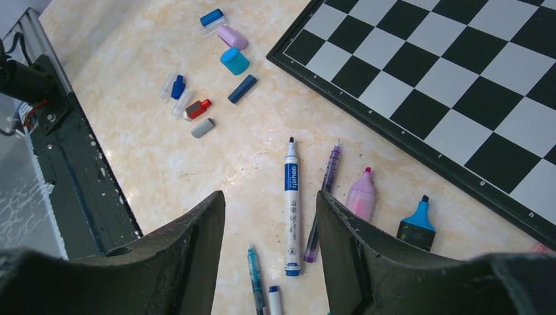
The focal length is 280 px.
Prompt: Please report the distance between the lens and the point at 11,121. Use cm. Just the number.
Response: 55.7

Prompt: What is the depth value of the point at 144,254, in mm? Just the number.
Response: 71

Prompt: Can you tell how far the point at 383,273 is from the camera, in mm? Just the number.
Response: 59

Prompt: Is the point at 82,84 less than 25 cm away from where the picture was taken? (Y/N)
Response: N

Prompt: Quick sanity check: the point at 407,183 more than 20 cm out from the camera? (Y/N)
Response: Y

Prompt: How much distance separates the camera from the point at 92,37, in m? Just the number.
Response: 0.534

